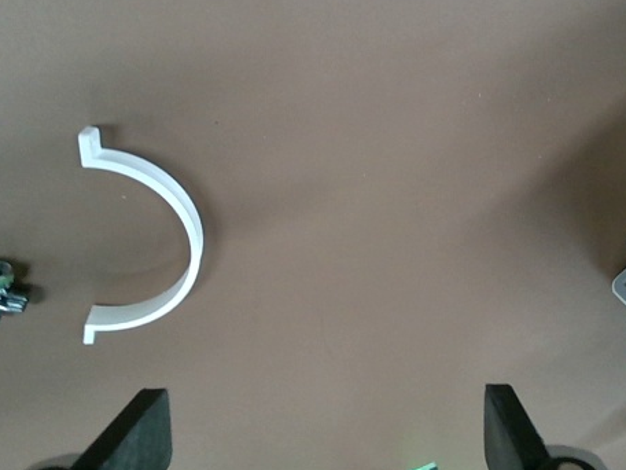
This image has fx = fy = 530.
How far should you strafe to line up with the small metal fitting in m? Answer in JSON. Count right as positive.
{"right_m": -0.293}

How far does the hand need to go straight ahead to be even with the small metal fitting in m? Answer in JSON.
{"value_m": 0.272}

